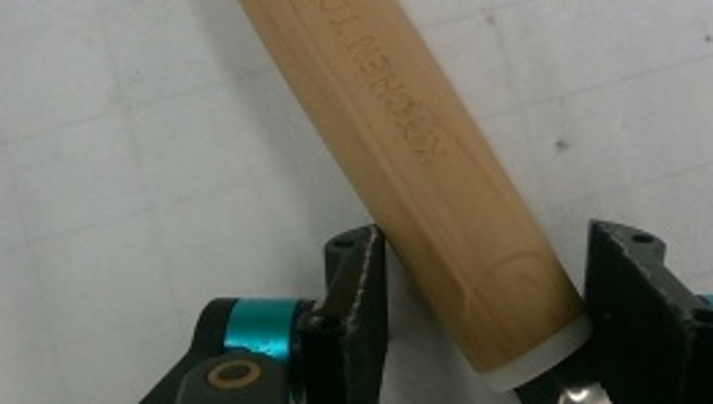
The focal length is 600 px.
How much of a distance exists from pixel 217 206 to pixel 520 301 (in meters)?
0.058

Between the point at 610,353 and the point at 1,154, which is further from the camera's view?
the point at 1,154

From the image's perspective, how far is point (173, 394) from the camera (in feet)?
0.229

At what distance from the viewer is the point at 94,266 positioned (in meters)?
0.114

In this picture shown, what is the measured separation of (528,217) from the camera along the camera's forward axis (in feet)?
0.300

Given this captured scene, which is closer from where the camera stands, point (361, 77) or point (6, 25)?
point (361, 77)

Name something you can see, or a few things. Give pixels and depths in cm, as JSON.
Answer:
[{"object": "ladle", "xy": [394, 113], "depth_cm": 9.3}]

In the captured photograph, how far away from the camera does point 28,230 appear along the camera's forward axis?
0.116 metres

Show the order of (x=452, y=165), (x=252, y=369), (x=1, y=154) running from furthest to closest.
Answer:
(x=1, y=154)
(x=452, y=165)
(x=252, y=369)

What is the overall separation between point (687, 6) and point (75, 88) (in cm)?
11.5

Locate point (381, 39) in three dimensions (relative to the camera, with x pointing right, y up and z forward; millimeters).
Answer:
(4, 25, 96)

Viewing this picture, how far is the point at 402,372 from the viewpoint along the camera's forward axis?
0.347 ft

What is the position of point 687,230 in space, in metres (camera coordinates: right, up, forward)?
(0.061, -0.005, 0.103)

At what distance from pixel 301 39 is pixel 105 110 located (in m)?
0.043

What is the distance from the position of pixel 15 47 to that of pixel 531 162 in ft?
0.321

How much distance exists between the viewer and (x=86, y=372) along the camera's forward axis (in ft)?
0.368

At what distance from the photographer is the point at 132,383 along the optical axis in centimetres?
11.1

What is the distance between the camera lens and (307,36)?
9.7 centimetres
